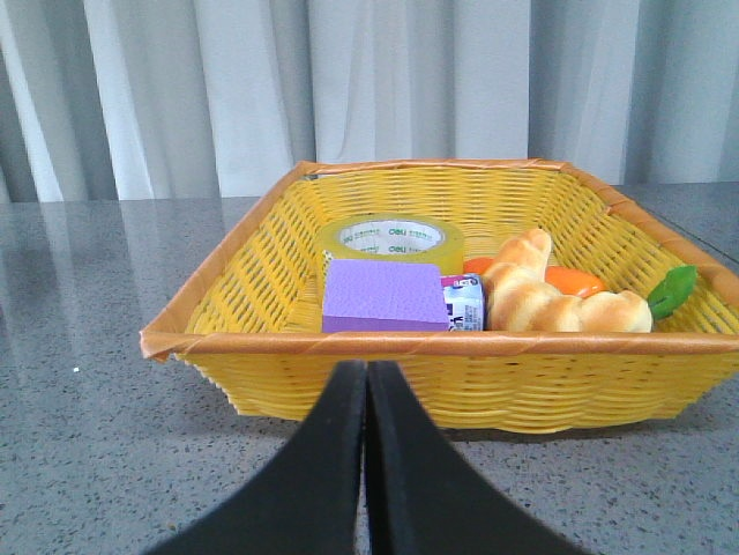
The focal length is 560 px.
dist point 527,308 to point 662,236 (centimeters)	12
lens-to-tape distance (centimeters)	46
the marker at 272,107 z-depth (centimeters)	Marker not found.
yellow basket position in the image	463,382
